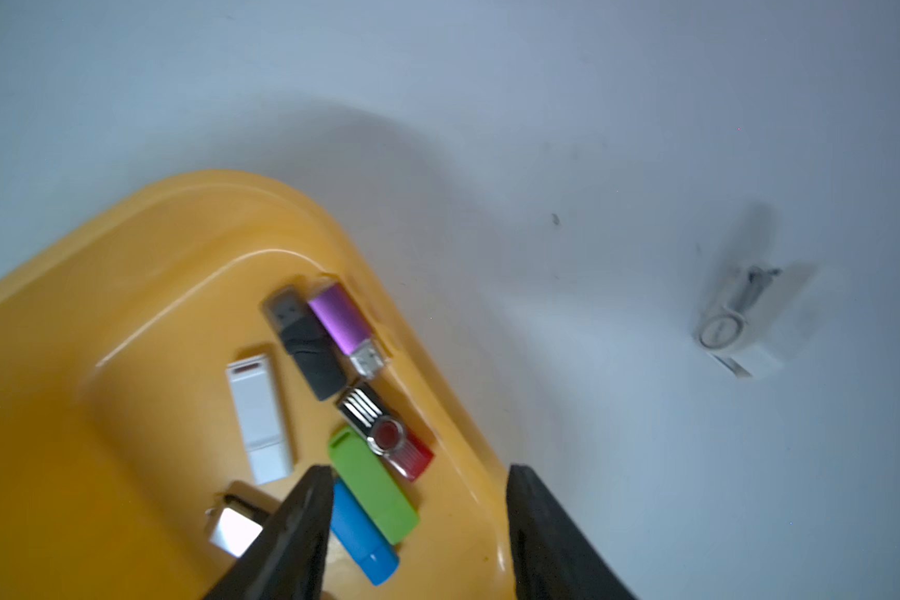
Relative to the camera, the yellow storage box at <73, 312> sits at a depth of 14.7 cm.
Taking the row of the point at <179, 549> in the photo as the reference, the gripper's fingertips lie above it.
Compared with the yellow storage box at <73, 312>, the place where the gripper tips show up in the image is lower.
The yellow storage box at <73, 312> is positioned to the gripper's left.
